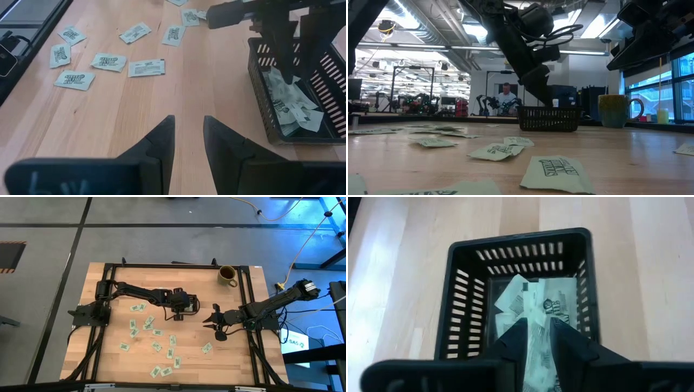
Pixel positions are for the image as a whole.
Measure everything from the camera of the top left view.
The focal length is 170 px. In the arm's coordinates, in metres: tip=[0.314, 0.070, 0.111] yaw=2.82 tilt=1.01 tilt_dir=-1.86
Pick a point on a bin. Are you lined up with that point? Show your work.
Bin: pixel (275, 128)
Where the gripper would land if lowered vertically: (186, 176)
Error right in the image ≈ 0.095 m
Error up in the image ≈ 0.035 m
Image right, in the arm's axes = (cos(yaw), sin(yaw)) = (cos(2.82), sin(2.82)) = (-0.949, 0.316)
Image up, in the arm's axes = (-sin(yaw), cos(yaw)) = (-0.316, -0.949)
Move = error right × image right + error up × image up = 0.095 × (-0.949, 0.316) + 0.035 × (-0.316, -0.949) = (-0.101, -0.003) m
Goal = tip + move = (0.314, 0.070) + (-0.101, -0.003) = (0.213, 0.067) m
Length of the move = √((-0.101)² + (-0.003)²) = 0.101 m
Lined up (within 0.02 m)? 0.101 ≥ 0.02, so no
